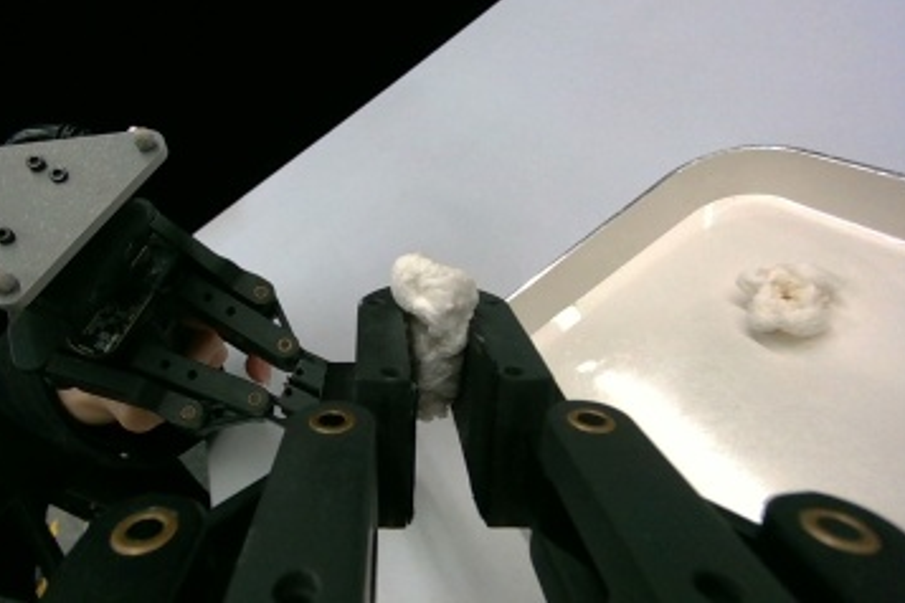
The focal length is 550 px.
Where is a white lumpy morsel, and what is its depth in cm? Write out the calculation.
Pixel: (434, 290)
Endpoints: (427, 260), (456, 391)
Span in the image = √((456 − 427)² + (391 − 260)²) = 134 px
Physical span ≈ 2.6 cm
Distance = focal length × physical span / span in the image = 550 × 2.6 / 134 = 10.7 cm
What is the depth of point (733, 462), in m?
0.151
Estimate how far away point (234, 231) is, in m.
0.473
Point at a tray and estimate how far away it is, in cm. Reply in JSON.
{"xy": [776, 414], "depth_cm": 15.3}
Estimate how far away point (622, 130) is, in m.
0.279
